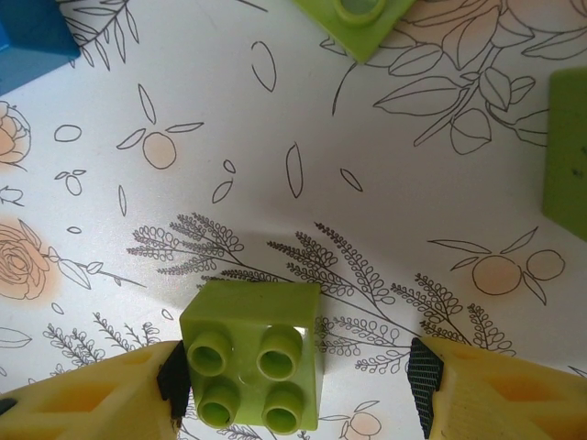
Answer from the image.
Operator: Can you tell how much farther the camera is from the spot at x=41, y=342 than from the spot at x=460, y=315 (cm)? Tell me briefly.
Robot: 2.6 cm farther.
Operator: Give me the depth of the spot at x=108, y=123. Report lengths in cm. Tell me briefly.
Robot: 9.0 cm from the camera.
Operator: how far apart the spot at x=108, y=123 and the spot at x=460, y=315
Report lengths in cm. Tell me briefly.
Robot: They're about 10.3 cm apart.
Operator: Could you check if the spot at x=457, y=222 is closer to the camera than 4 cm?
Robot: no
Operator: How much distance separates the camera from the spot at x=485, y=43 (cm)? Tell me briefly.
Robot: Looks like 7.3 cm.
Operator: Straight-line distance, the spot at x=485, y=43 to the spot at x=356, y=136 (cm)? Tell me briefly.
Robot: It's about 3.2 cm.
Operator: how far is it the spot at x=41, y=342 to the spot at x=457, y=222
Report lengths in cm. Tell me briefly.
Robot: They're about 13.4 cm apart.
Operator: What depth does the camera see the spot at x=521, y=332 at (cm)? Tell me briefly.
Robot: Close to 9.2 cm.
